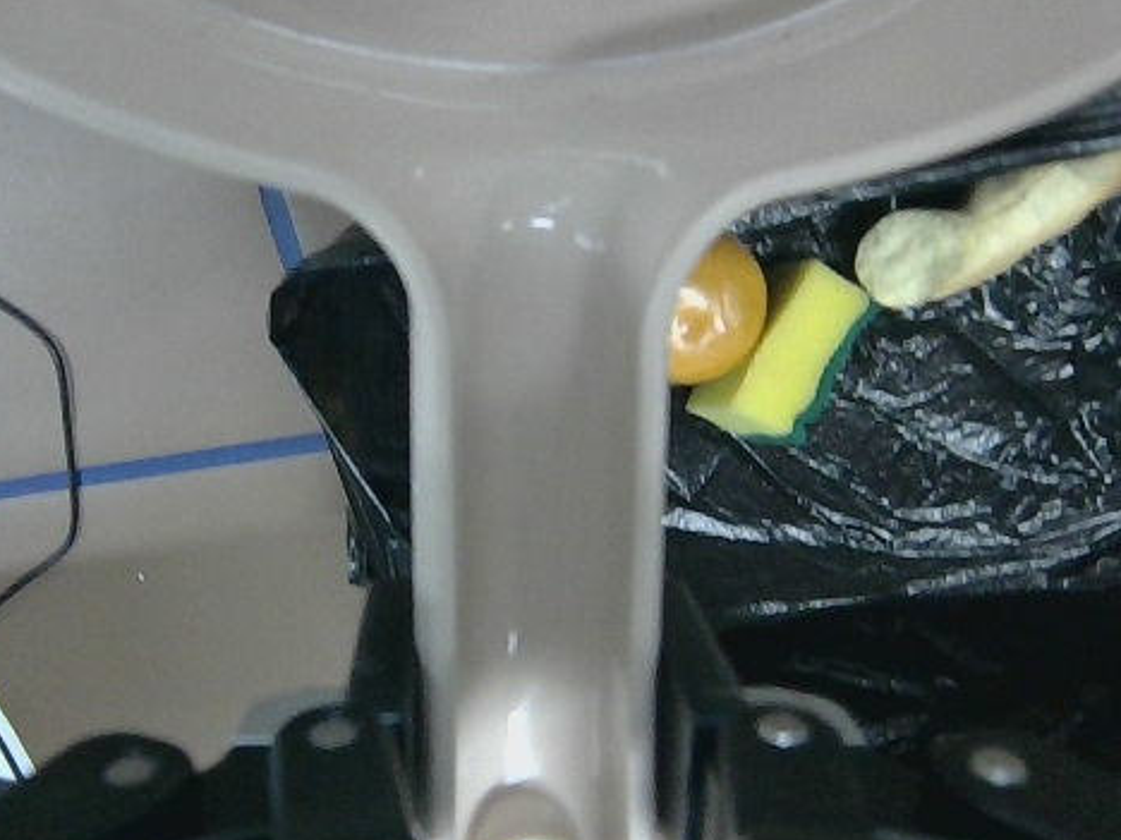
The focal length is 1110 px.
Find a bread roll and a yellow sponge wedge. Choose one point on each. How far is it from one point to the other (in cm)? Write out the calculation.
Bread roll: at (714, 309), depth ~ 38.4 cm
Yellow sponge wedge: at (779, 343), depth ~ 39.3 cm
Offset across the image ~ 2.8 cm
Depth offset = 39.3 - 38.4 = 0.9 cm
Straight-line distance = sqrt(offset across the image**2 + depth offset**2) = sqrt(2.8**2 + 0.9**2) = 2.9 cm
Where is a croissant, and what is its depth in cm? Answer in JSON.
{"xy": [980, 233], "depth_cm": 35.6}
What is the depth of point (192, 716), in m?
0.53
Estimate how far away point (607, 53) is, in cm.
17.1
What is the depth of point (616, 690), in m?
0.14
